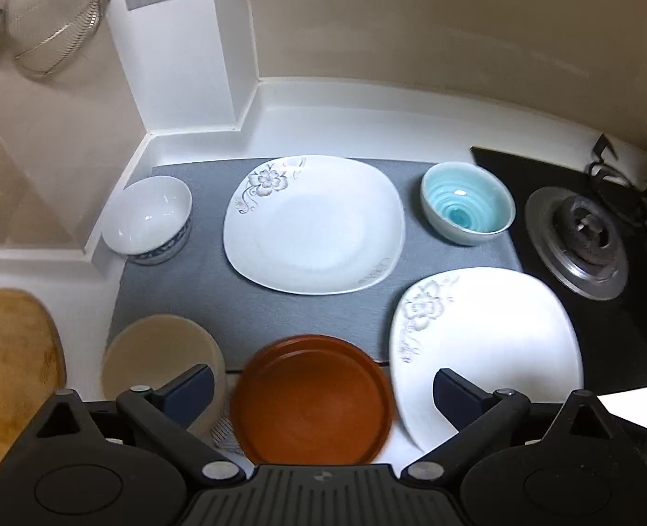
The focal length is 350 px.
1. Estimate how far from the lens the white counter at pixel (328, 124) is. Report lengths in cm. Answer in a sentence.
From the look of it, the white counter at pixel (328, 124) is 54 centimetres from the camera.
2. Is a brown plate in the frame?
yes
3. Locate the grey mat with one point.
(173, 296)
4. What's the camera's distance to the blue bowl at pixel (467, 209) (cm)? Answer in a sentence.
The depth of the blue bowl at pixel (467, 209) is 44 centimetres.
5. Looking at this photo, what's the depth of the beige bowl at pixel (160, 352) (cm)? Answer in a sentence.
Seen from the camera, the beige bowl at pixel (160, 352) lies at a depth of 30 centimetres.
